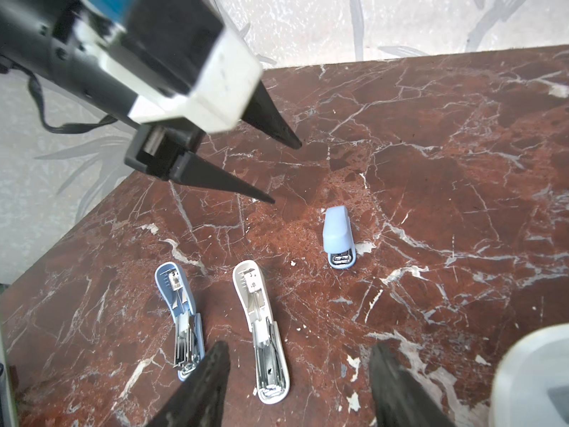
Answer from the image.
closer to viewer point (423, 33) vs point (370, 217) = point (370, 217)
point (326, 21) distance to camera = 0.509 meters
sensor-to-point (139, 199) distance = 0.479 meters
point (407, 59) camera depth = 0.423 meters
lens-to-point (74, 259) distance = 0.435 meters
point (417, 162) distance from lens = 0.284 meters
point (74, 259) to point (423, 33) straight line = 0.721 meters
